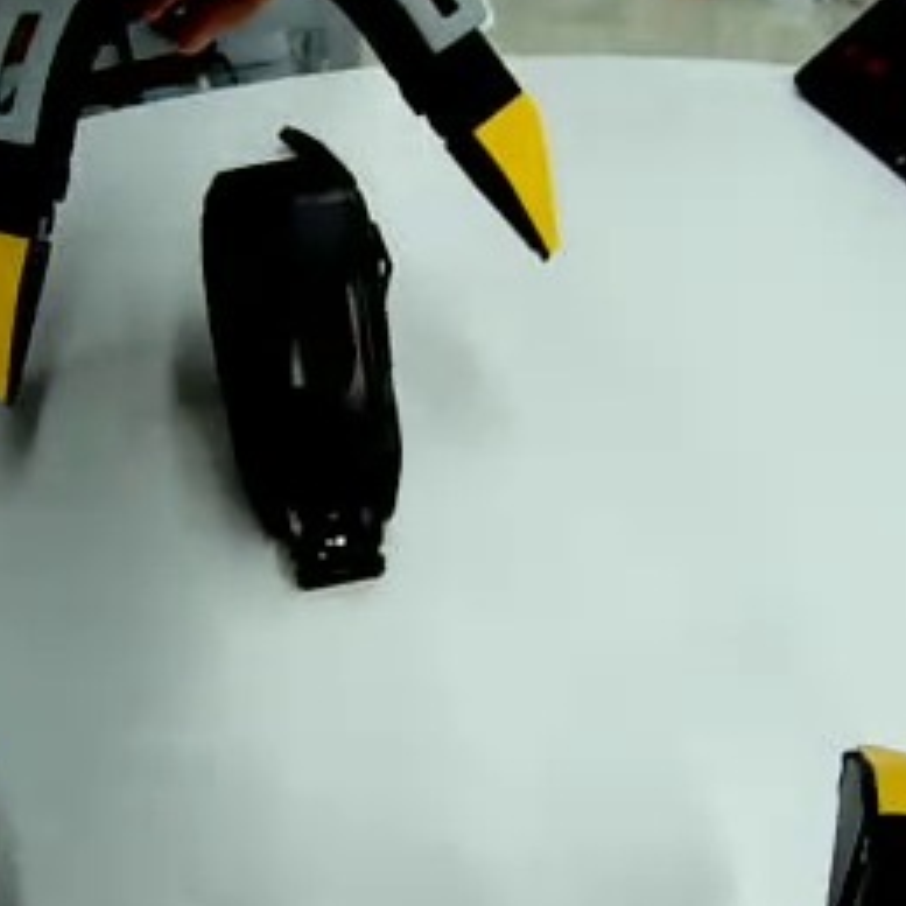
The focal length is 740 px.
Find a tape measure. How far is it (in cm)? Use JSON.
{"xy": [302, 358], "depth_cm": 18.0}
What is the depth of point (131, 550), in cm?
20.2
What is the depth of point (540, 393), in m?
0.247
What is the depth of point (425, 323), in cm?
27.4
